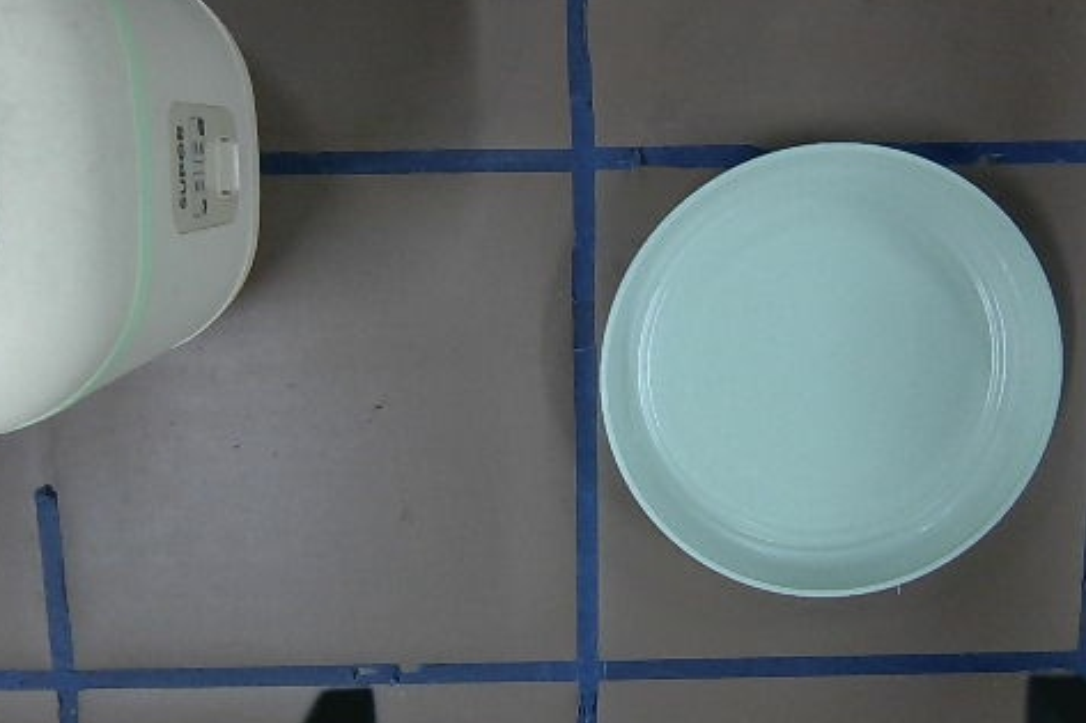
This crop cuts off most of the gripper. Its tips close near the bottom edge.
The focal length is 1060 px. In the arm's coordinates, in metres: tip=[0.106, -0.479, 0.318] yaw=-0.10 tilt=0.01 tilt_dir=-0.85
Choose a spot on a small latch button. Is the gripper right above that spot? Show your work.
Small latch button: at (210, 164)
Spot straight below the gripper: (639, 380)
Error right in the picture ≈ -0.152 m
Error up in the picture ≈ 0.094 m
Picture right, in the arm's axes = (cos(yaw), sin(yaw)) = (cos(-0.10), sin(-0.10)) = (0.995, -0.100)
Picture up, in the arm's axes = (-sin(yaw), cos(yaw)) = (0.100, 0.995)
Move = error right · picture right + error up · picture up = -0.152 · (0.995, -0.100) + 0.094 · (0.100, 0.995) = (-0.142, 0.109) m
Goal = tip + move = (0.106, -0.479) + (-0.142, 0.109) = (-0.036, -0.370) m
Distance to move = √((-0.142)² + 0.109²) = 0.179 m
Lined up (within 0.02 m)? 0.179 ≥ 0.02, so no
